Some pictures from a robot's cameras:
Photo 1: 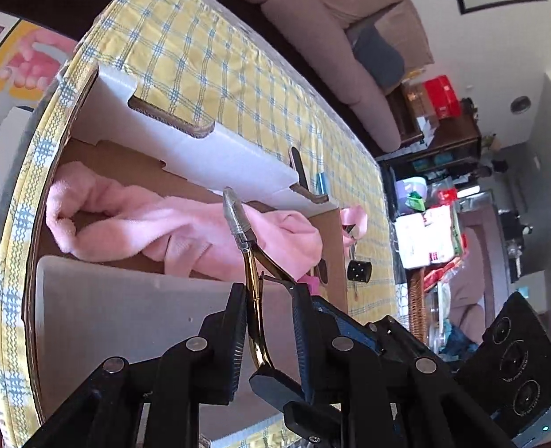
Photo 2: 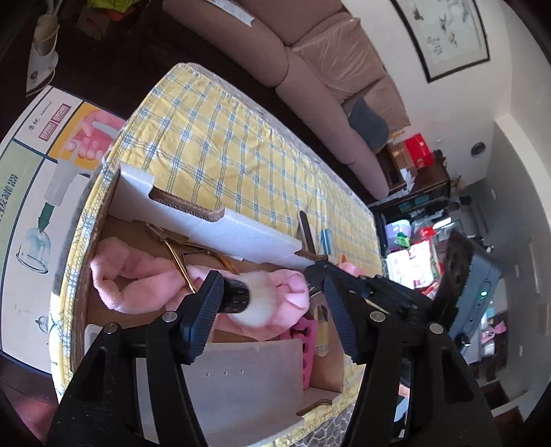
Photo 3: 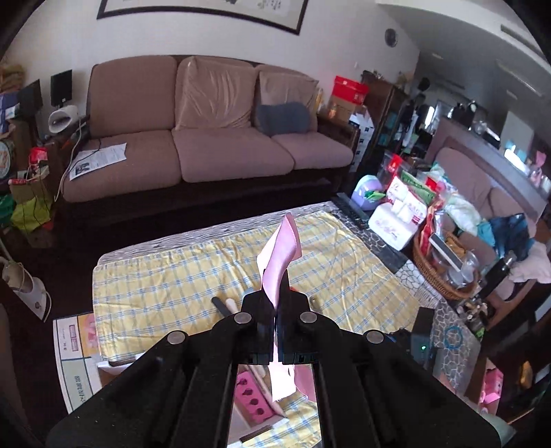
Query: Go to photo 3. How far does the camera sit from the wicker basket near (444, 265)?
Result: Close to 0.524 m.
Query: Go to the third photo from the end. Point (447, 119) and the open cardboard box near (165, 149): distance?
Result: Straight line: 2.836 m.
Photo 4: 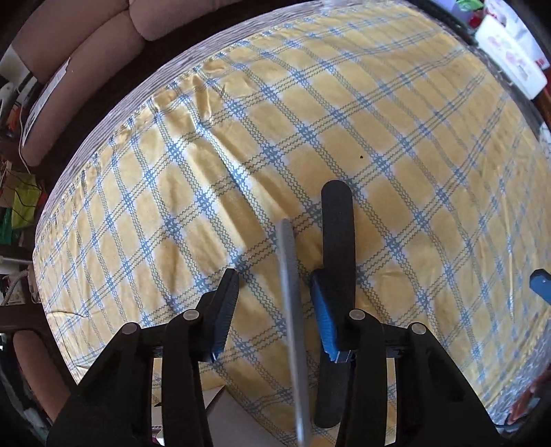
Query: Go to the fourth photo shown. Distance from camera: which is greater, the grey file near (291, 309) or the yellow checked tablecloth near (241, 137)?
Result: the yellow checked tablecloth
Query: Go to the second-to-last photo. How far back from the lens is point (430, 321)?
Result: Estimated at 0.217 m.
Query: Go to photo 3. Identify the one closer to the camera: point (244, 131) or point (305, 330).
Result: Point (305, 330) is closer to the camera.
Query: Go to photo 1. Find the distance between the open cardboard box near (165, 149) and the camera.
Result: Its depth is about 0.161 m.
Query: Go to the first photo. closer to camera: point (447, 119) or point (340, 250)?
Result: Looks like point (340, 250).
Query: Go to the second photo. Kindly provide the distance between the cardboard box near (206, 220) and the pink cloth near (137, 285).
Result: The distance is about 0.066 m.
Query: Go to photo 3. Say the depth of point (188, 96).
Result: Somewhere near 1.066 m.
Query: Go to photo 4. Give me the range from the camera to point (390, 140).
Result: 0.127 m or so.
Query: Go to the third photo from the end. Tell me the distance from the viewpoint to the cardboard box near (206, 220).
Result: 0.144 m, roughly.
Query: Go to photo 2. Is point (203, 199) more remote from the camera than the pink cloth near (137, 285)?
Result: Yes.
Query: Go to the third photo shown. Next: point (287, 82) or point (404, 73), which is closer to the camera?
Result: Going with point (287, 82).
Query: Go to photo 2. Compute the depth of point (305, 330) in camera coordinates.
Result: The depth is 0.231 m.
